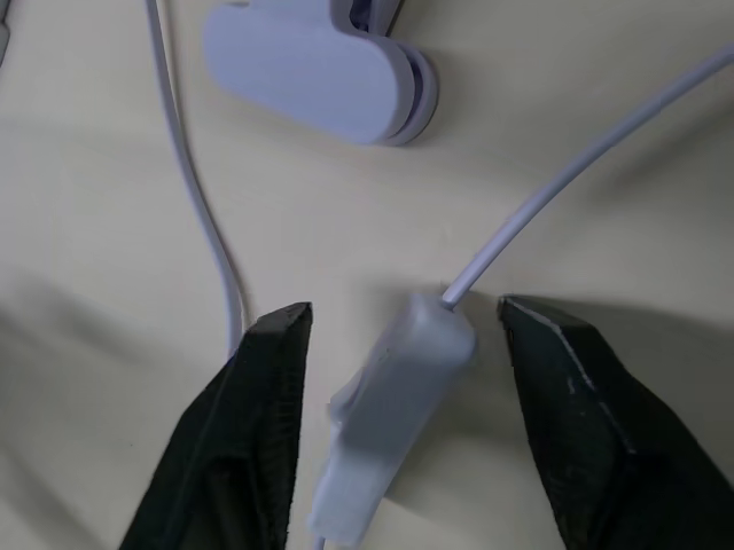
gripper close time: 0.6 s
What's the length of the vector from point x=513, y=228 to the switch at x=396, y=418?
Around 1.8 inches, point to point.
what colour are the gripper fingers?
The gripper fingers are black.
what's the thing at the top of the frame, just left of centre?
a pale plastic clip
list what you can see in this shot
Two dark gripper fingers, a pale cable with an inline box on it, another stretch of cable and a plastic clip-like part, all on a light surface.
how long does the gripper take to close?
0.6 s
